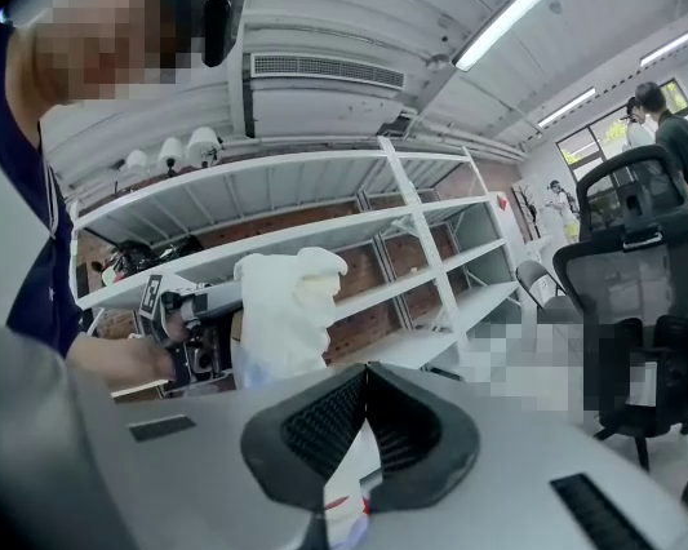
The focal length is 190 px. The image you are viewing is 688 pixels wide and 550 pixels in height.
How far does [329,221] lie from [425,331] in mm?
1023

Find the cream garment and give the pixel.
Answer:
(283,311)

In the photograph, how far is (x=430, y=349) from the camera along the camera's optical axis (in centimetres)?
102.2

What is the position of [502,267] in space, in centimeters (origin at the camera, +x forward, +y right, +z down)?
(153.5, 153.8, -5.5)

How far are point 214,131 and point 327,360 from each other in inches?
88.27

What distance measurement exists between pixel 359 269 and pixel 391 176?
0.84m

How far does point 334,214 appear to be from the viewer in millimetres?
1650

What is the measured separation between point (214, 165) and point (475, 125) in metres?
3.64

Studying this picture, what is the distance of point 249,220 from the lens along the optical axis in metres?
1.37

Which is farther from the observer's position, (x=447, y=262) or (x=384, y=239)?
(x=384, y=239)

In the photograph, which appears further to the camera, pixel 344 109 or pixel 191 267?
pixel 344 109

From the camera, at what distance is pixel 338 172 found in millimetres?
1227

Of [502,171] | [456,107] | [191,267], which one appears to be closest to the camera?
[191,267]

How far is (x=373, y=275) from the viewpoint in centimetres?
166.9

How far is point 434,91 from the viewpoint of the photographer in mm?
1416

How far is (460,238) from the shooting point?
188.3cm

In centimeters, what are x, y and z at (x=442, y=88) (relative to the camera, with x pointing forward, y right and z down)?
(133.2, 94.0, -190.1)

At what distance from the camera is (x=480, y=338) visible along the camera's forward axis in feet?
4.98
